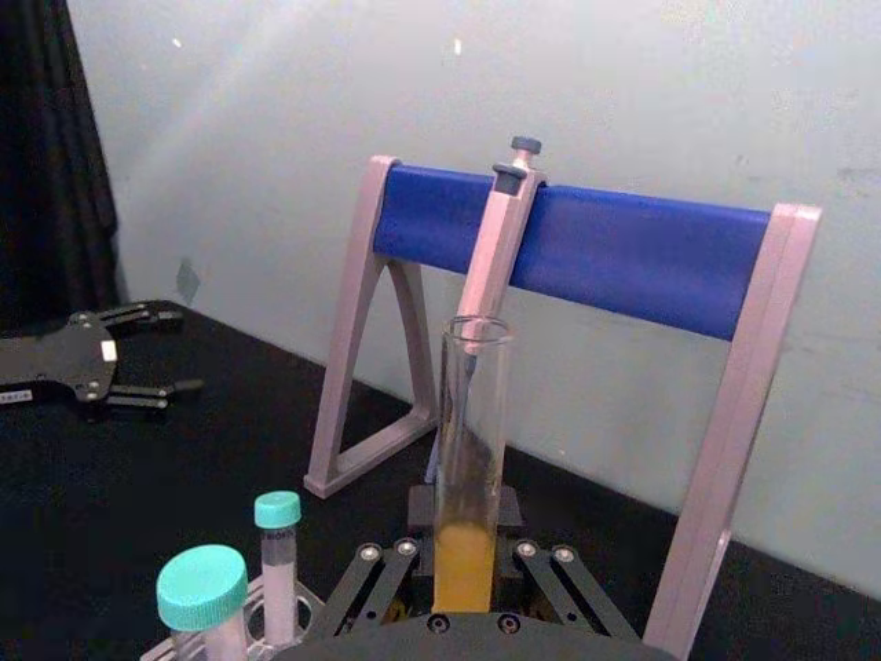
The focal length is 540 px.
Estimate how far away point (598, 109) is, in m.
0.411
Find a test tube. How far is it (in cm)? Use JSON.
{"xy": [203, 581], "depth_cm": 21.5}
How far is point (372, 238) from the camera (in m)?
0.416
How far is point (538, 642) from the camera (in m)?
0.095
